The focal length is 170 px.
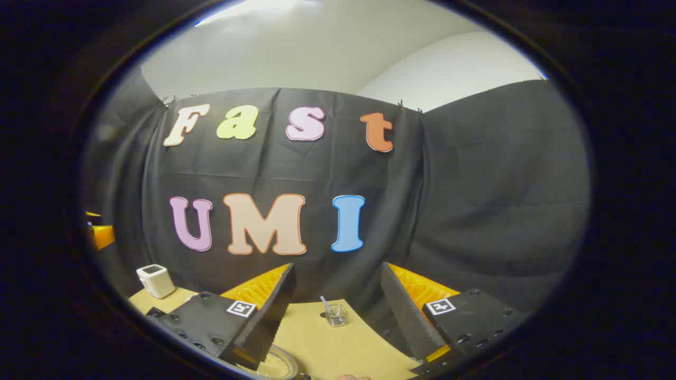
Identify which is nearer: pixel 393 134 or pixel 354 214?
pixel 354 214

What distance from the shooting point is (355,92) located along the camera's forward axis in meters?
2.84

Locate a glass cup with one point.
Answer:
(336, 315)

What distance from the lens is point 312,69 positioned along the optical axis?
6.711 ft

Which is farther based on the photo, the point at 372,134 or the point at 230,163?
the point at 372,134

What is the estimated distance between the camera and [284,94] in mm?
900

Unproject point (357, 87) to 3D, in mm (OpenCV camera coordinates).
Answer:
(357, -2326, 2664)

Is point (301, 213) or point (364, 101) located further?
point (364, 101)

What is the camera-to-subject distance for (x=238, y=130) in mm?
784

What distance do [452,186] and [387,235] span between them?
49.4cm

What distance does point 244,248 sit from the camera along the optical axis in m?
0.71

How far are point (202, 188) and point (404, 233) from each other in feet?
4.00

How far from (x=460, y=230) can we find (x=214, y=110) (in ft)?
5.45

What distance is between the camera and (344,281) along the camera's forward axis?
2.743 ft

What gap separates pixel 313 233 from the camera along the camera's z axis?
83.6 cm

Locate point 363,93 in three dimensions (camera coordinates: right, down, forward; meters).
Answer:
(0.445, -2.147, 2.637)

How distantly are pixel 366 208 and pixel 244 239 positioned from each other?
67.7cm

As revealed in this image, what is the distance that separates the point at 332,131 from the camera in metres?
0.94
